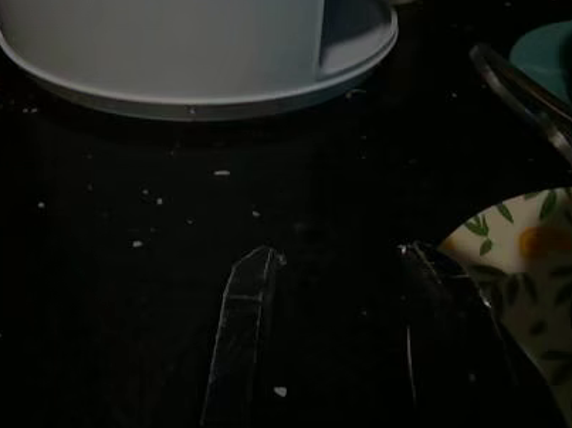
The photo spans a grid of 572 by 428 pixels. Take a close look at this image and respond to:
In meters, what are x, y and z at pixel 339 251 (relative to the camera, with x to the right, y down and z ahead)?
(0.019, 0.013, 0.211)

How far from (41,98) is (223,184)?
11.8 cm

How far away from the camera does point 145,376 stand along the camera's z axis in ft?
0.54

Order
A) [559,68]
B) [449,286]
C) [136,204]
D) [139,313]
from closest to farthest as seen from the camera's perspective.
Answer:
1. [449,286]
2. [139,313]
3. [136,204]
4. [559,68]

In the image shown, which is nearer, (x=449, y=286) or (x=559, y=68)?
(x=449, y=286)

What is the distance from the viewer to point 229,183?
0.790 feet

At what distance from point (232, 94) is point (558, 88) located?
0.579 ft

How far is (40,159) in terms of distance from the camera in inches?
9.78

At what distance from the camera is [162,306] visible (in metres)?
0.19

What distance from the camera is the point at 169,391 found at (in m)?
0.07

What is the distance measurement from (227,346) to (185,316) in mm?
107

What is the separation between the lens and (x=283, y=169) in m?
0.25

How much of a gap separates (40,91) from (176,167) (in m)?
0.10

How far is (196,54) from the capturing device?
254 mm

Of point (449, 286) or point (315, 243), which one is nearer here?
point (449, 286)

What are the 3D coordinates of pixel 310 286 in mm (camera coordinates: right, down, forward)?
(8, 24, 196)

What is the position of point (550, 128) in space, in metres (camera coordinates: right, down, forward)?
(0.040, -0.013, 0.087)

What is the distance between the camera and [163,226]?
0.22 metres

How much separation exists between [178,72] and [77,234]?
0.09 metres

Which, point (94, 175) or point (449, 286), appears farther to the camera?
point (94, 175)

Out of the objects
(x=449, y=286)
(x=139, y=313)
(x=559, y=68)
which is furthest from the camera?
(x=559, y=68)

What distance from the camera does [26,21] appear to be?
0.27 meters

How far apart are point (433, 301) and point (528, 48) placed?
0.932 feet
